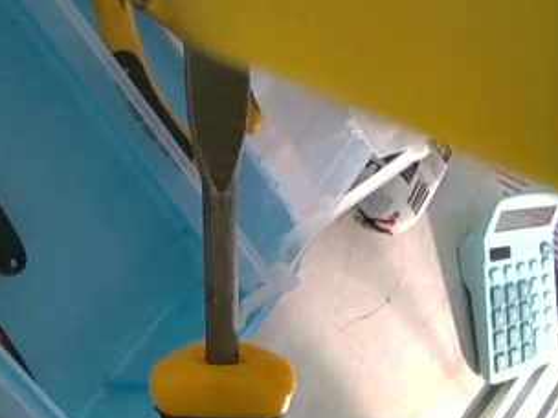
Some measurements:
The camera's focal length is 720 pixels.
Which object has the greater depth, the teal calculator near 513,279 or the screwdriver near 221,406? The teal calculator
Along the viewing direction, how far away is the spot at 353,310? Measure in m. About 0.476 m
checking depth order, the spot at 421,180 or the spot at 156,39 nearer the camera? The spot at 156,39
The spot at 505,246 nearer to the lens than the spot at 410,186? No
